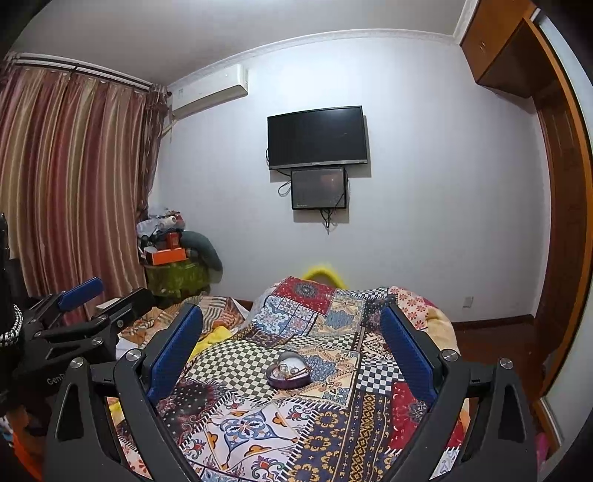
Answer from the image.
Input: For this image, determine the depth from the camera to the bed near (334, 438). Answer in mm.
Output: About 262 mm from the camera.
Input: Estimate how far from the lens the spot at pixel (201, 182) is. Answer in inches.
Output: Depth: 77.6 in.
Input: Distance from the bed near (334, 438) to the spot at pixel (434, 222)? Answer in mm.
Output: About 1572 mm apart.
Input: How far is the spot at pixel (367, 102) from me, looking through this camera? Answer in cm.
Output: Depth: 140.5 cm.
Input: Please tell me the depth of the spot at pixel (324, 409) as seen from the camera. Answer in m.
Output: That's 0.350 m.
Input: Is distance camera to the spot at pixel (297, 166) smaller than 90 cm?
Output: No
